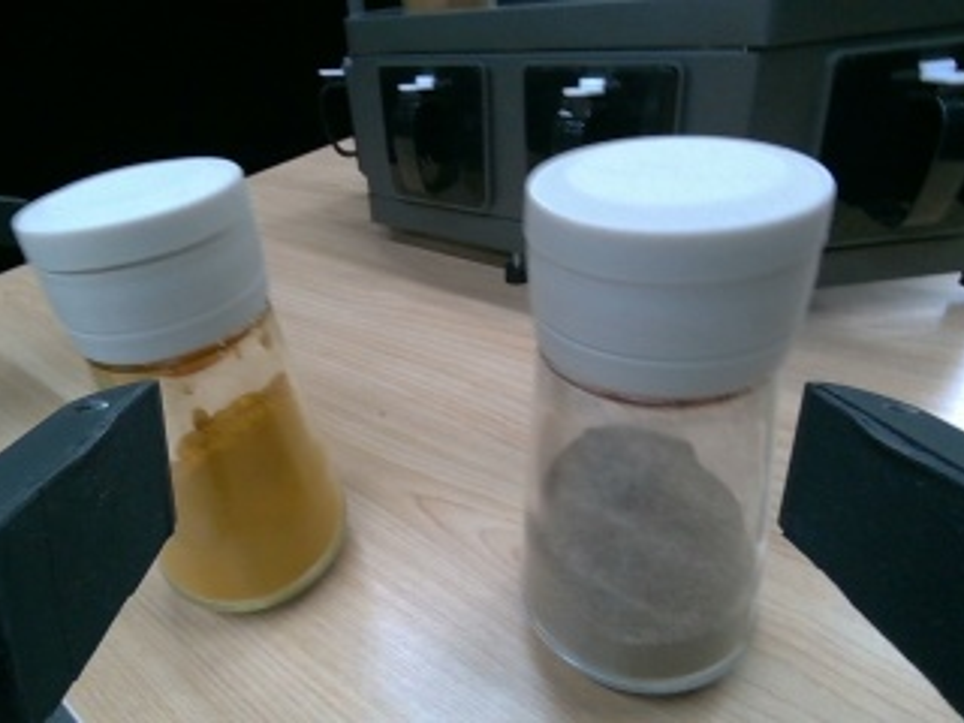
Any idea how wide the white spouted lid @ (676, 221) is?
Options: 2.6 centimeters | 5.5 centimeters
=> 5.5 centimeters
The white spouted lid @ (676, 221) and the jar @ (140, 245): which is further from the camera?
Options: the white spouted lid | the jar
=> the jar
